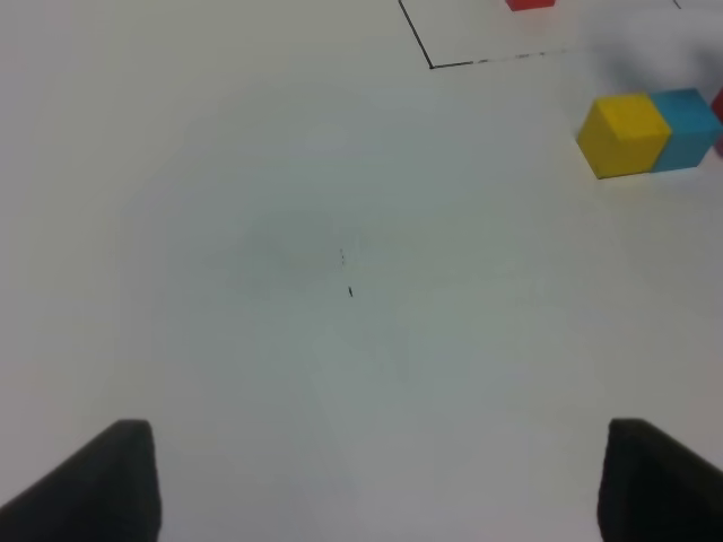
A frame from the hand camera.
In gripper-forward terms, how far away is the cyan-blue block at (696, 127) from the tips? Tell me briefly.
Approximately 13.8 in.
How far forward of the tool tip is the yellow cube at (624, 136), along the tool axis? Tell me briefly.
Around 13.4 in forward.
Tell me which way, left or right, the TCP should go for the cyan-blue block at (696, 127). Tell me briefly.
right
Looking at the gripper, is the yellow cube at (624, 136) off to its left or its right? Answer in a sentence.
I'm going with right.
